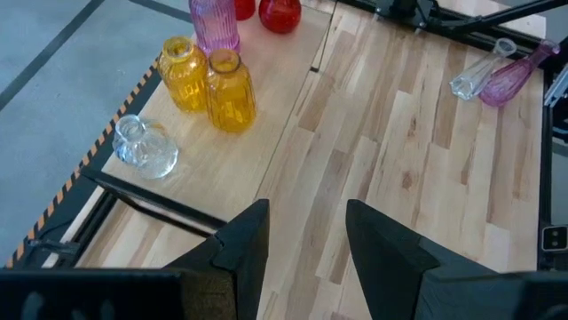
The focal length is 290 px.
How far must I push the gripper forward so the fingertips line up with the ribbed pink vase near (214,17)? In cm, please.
32.2 cm.
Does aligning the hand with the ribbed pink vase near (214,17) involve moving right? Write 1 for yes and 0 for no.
0
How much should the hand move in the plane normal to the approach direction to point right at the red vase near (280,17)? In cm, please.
Left: 1.9 cm, up: 11.5 cm.
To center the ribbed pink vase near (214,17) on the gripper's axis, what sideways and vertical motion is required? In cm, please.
Left: 10.5 cm, up: 10.6 cm.
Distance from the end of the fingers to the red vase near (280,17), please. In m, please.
0.417 m.
